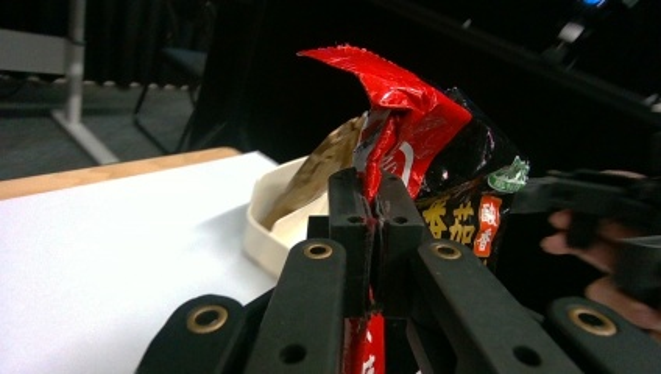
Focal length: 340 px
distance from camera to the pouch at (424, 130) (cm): 12.5
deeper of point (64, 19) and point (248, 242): point (64, 19)
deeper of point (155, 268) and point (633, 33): point (633, 33)
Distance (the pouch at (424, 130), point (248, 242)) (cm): 27.5
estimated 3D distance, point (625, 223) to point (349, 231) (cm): 24.9
